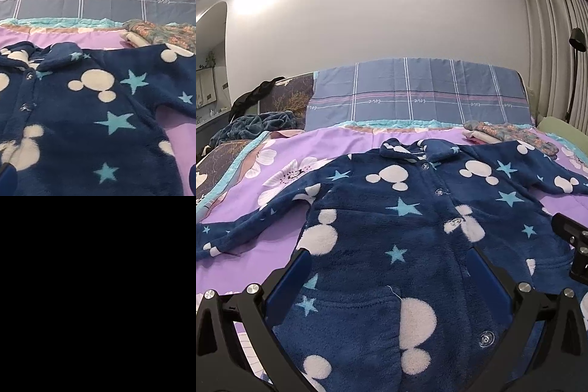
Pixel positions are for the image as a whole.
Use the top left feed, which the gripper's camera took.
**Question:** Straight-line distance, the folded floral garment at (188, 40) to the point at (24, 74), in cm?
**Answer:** 37.7 centimeters

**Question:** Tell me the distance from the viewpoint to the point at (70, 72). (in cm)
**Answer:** 40.5 centimeters

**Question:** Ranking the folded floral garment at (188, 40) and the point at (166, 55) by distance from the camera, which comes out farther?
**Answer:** The folded floral garment at (188, 40)

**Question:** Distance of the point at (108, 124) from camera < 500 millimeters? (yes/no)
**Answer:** Yes

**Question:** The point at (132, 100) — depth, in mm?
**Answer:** 336 millimeters

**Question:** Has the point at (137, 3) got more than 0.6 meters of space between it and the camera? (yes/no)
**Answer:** Yes

